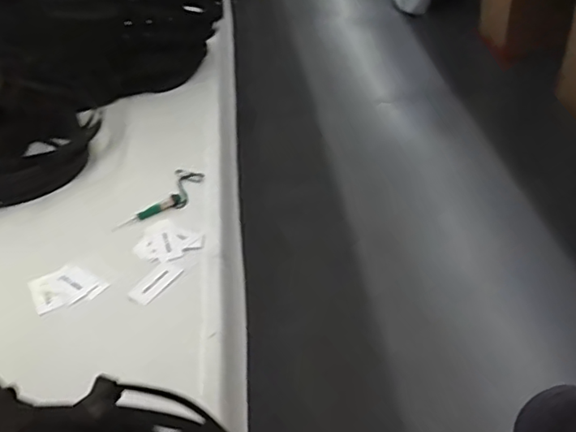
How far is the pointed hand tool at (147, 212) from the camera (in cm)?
97.6
